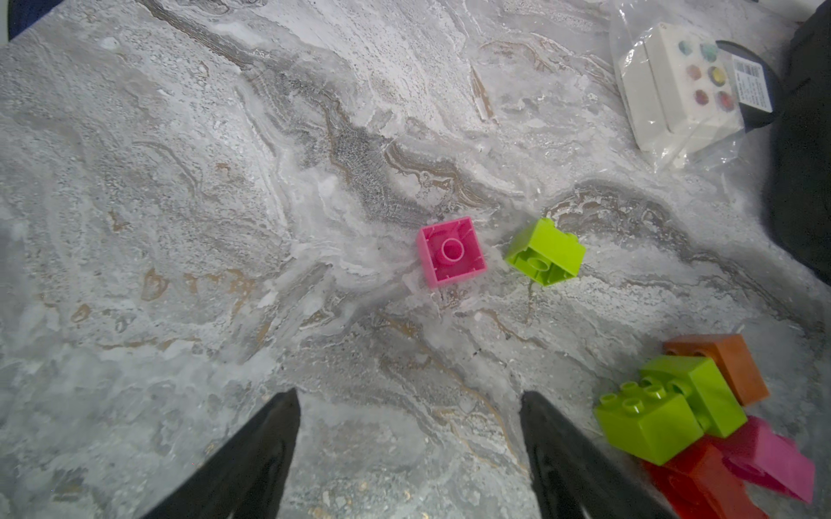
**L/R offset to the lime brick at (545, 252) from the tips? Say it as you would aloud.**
right: eight centimetres

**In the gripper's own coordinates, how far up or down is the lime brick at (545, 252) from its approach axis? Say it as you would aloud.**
up: one centimetre

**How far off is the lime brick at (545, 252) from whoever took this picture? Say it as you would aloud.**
sixteen centimetres

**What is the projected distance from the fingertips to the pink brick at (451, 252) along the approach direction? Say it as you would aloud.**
nine centimetres

